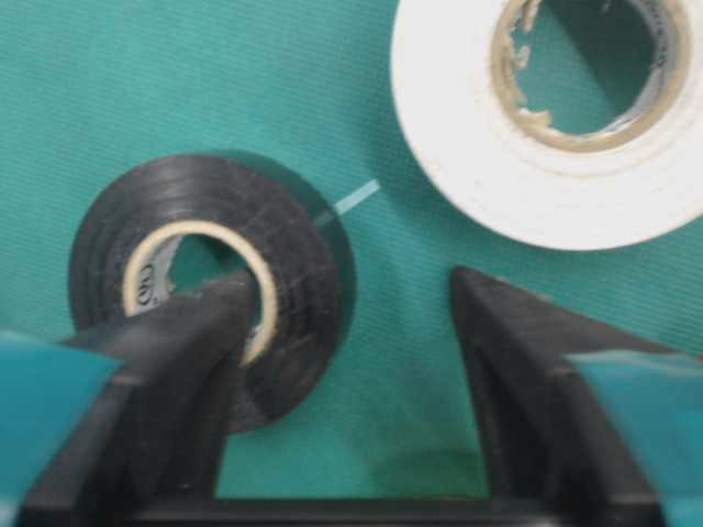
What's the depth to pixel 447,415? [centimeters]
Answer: approximately 17.2 centimeters
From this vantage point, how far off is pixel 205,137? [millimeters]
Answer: approximately 171 millimeters
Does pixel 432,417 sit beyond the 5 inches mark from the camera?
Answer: yes
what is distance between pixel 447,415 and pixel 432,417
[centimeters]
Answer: approximately 0.4 centimeters
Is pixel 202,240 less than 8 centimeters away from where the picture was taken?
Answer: no
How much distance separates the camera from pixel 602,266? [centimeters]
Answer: approximately 15.7 centimeters
